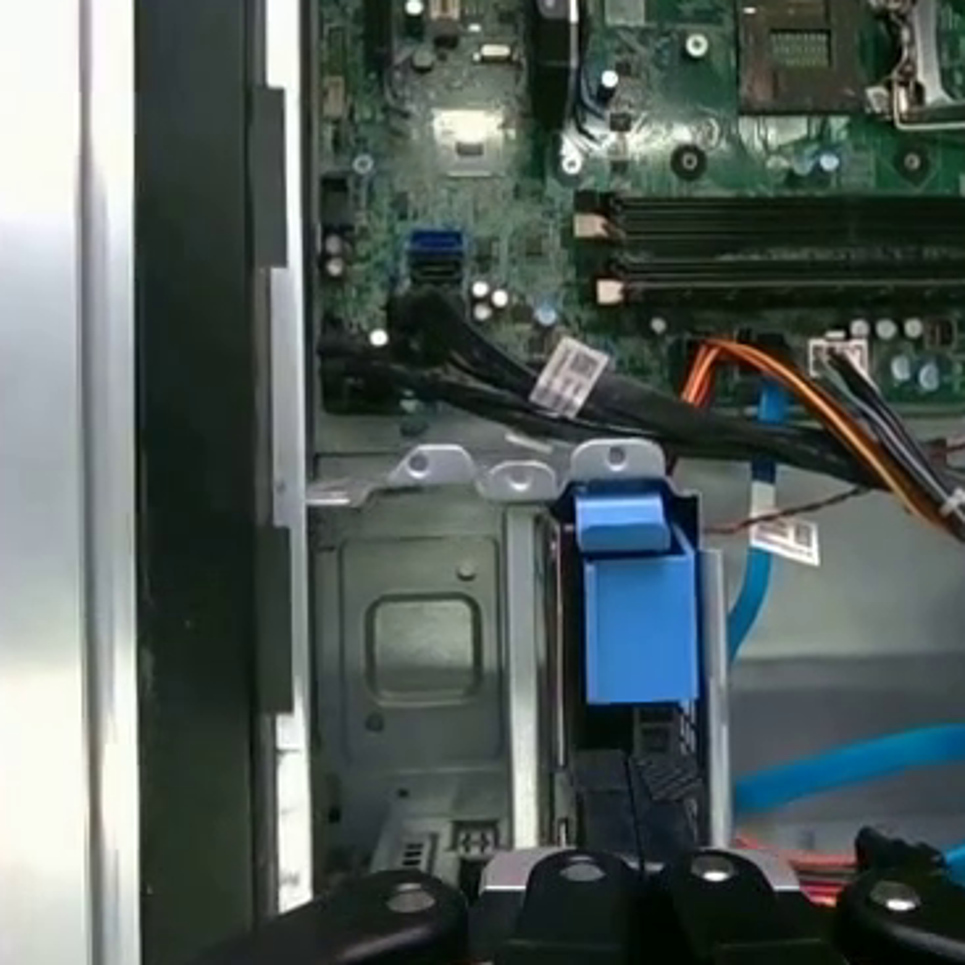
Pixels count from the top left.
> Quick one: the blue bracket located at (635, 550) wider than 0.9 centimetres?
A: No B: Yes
B
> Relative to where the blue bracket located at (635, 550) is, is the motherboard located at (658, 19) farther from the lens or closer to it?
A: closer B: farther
B
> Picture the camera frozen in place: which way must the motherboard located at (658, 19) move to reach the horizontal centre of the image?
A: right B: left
B
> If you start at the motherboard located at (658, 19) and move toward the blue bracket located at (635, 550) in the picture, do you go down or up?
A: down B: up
A
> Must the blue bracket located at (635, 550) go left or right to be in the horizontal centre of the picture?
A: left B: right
A
